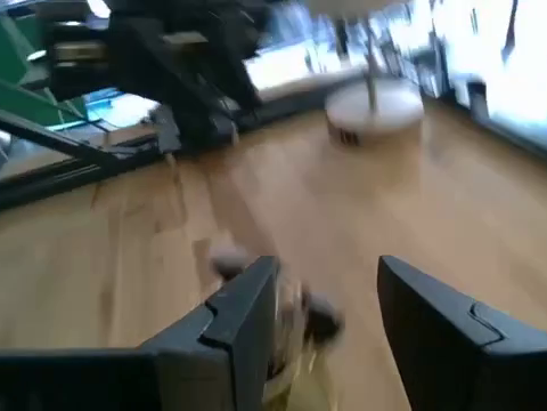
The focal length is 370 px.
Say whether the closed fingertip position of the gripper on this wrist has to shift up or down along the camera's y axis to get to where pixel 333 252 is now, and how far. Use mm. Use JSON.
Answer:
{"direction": "down", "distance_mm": 29}

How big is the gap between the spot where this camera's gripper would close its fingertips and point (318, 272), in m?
0.257

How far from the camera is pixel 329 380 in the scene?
275 millimetres

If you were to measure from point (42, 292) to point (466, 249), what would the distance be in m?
0.444

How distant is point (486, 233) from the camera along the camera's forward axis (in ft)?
1.150

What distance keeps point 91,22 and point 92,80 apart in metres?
0.038

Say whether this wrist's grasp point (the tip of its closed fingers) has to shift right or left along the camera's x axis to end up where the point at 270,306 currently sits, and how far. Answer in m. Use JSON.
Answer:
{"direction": "left", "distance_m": 0.018}

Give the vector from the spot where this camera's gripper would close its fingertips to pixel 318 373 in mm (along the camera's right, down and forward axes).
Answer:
(17, 110, 172)

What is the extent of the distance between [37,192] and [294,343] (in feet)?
1.788

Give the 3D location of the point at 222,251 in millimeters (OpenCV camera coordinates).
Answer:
(-54, 50, 411)

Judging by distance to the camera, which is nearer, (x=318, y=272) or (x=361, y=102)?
(x=318, y=272)

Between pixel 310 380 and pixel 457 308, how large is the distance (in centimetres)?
23.5

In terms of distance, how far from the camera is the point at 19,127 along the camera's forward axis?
518 mm

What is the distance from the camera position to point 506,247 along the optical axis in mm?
332

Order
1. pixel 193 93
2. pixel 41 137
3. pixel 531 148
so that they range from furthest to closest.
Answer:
1. pixel 41 137
2. pixel 531 148
3. pixel 193 93

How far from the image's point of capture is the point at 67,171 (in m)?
0.600

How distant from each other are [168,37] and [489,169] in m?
0.371

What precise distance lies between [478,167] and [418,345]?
0.419 m

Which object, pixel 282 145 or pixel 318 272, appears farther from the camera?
pixel 282 145

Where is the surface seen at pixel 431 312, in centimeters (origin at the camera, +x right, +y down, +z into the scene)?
(3.1, 2.1, 7.2)

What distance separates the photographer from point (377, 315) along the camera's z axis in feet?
1.014

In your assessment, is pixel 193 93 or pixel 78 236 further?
pixel 78 236

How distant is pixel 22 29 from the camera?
2215 mm

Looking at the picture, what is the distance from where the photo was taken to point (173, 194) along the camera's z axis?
51.9 cm

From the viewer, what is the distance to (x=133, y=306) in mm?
375

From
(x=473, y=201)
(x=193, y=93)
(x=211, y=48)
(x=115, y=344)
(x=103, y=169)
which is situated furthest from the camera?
(x=103, y=169)

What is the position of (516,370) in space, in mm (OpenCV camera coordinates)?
(34, 23, 49)
